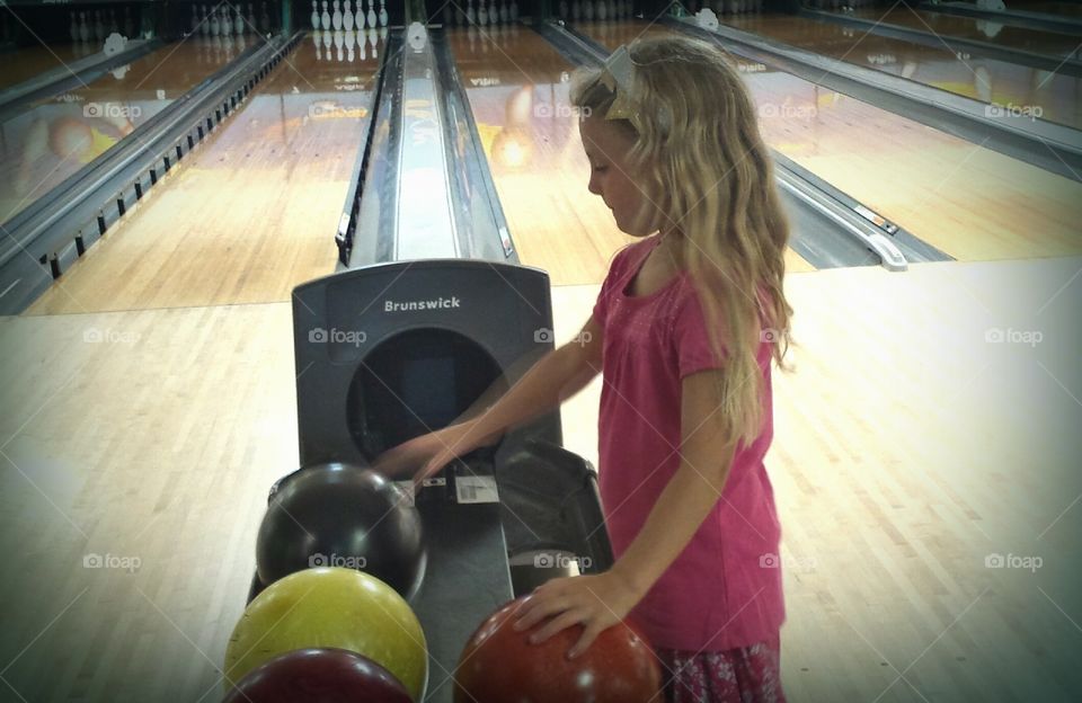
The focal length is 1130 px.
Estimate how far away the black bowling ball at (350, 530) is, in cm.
156.4
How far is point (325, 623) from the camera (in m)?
1.306
